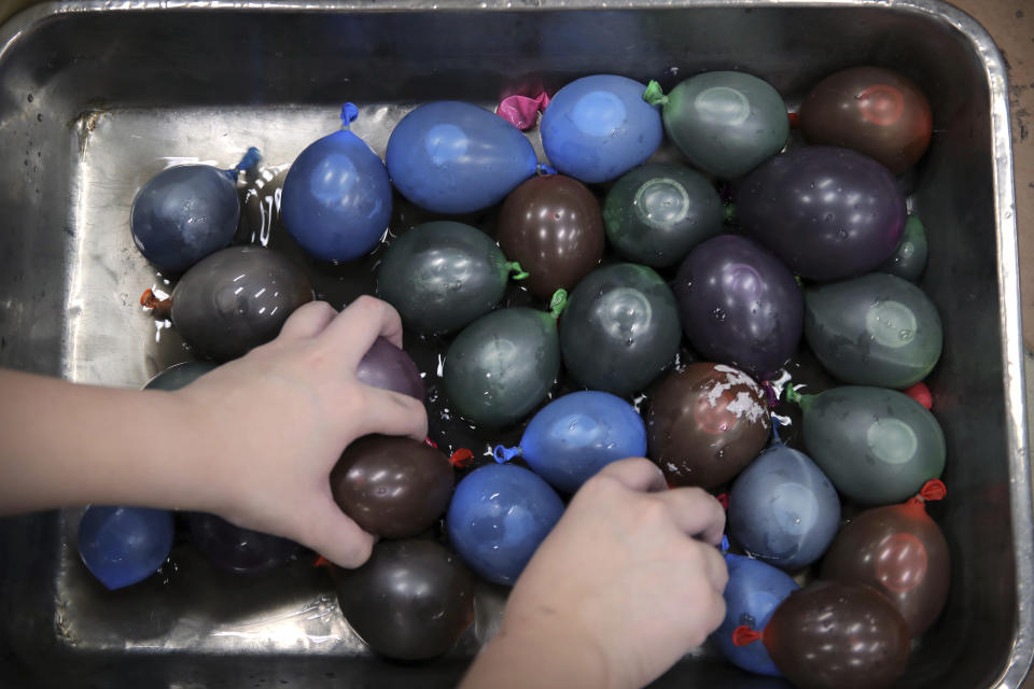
What's the distance from my viewpoint to the brown balloon located at [895, 560]?
A: 97.1 cm B: 30.1 cm C: 174.3 cm D: 54.1 cm
D
What's the depth of the teal balloon located at [872, 443] in this frame?
A: 27.8 cm B: 55.6 cm C: 110.9 cm D: 13.9 cm
B
Guess how far the gray balloon located at [874, 331] is from the lens.
A: 56.4 cm B: 105.3 cm
A
What's the depth of the point at [612, 326] in this frame?
A: 25.2 cm B: 11.5 cm C: 55.5 cm D: 5.2 cm
C
Which one is less deep in the scene, the point at [353, 515] or the point at [95, 329]?
A: the point at [95, 329] B: the point at [353, 515]
B
Depth estimate for the purple balloon located at [824, 211], please.
A: 55.6 cm B: 38.5 cm
A
